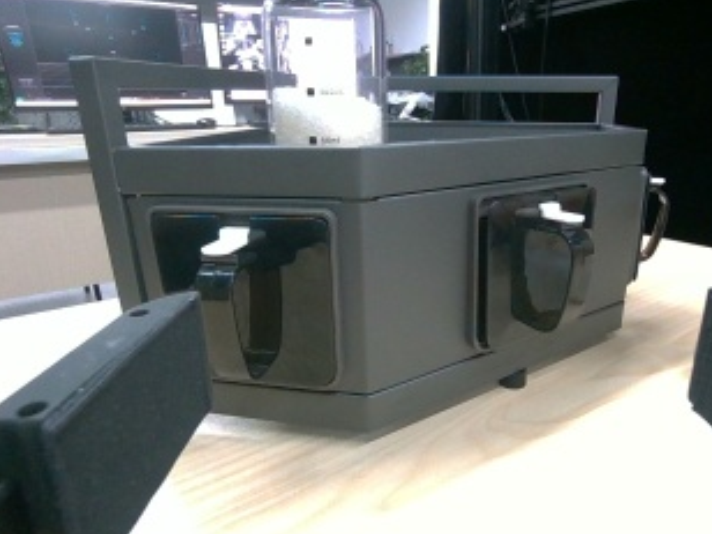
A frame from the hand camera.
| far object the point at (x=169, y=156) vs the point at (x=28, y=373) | point at (x=28, y=373) |
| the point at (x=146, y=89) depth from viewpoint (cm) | 24.9 |
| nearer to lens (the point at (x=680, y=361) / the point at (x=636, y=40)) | point at (x=680, y=361) |
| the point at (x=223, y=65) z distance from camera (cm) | 204.1 |
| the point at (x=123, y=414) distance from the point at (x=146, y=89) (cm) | 21.6 |
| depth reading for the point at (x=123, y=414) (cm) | 7.2 |
